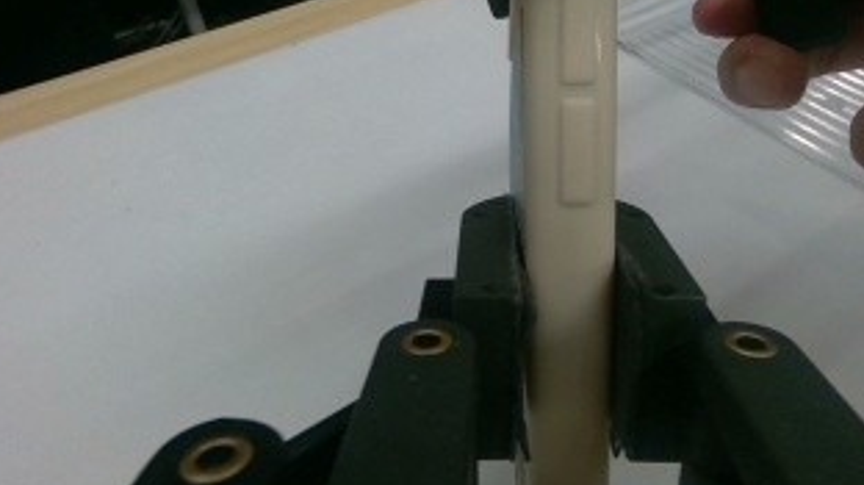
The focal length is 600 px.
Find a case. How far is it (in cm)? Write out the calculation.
Location: (571, 156)
Edges: (522, 236), (613, 236)
Size in the image = 613 - 522 = 91 px
True size ≈ 1.3 cm
Distance from the camera = focal length × true size / size in the image = 600 × 1.3 / 91 = 8.6 cm
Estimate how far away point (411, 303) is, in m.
0.231
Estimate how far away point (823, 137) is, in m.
0.301
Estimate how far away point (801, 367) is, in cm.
6.8
